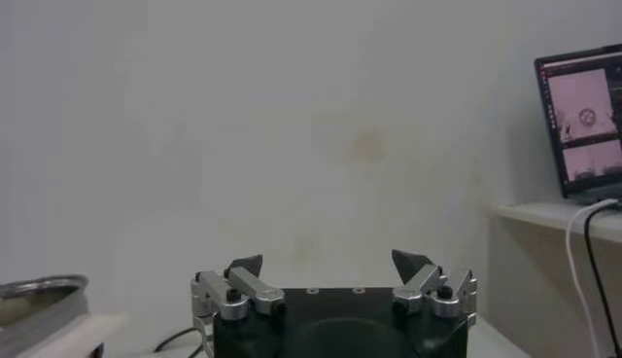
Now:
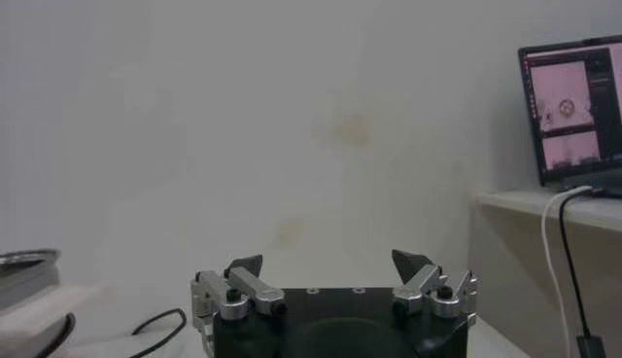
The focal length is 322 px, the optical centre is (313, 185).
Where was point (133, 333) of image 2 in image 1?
[155, 350]
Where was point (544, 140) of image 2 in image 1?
[565, 151]
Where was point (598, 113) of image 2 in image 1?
[619, 121]
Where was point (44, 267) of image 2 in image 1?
[75, 296]
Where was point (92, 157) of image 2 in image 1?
[114, 179]
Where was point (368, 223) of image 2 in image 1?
[386, 238]
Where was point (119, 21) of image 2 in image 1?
[138, 48]
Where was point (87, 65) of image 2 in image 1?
[109, 91]
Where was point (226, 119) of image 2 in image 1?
[243, 138]
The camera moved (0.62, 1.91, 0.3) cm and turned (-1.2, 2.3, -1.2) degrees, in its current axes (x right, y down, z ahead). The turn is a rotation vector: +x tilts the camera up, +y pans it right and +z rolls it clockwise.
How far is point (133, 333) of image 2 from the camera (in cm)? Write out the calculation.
In image 1: (155, 350)
Lens distortion: small
With the camera's turn undone = (155, 350) rotated by (1.2, -2.3, 1.2) degrees = (137, 341)
Parallax in y = 341 - 333 = 8 px, too small to triangulate
Estimated depth ≈ 60.0 cm
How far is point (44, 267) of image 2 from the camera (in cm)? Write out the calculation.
In image 1: (75, 296)
Lens distortion: small
With the camera's turn undone = (75, 296) rotated by (1.2, -2.3, 1.2) degrees = (54, 287)
Parallax in y = 287 - 267 = 20 px
Pixels from centre = 287 - 185 = 102 px
Depth = (focal length * move down - pixels from centre * move ahead) / parallax = (322 * 1.91 - 102 * 0.3) / 20 = (615.02 - 30.6) / 20 = 584.42 / 20 = 29.2 cm
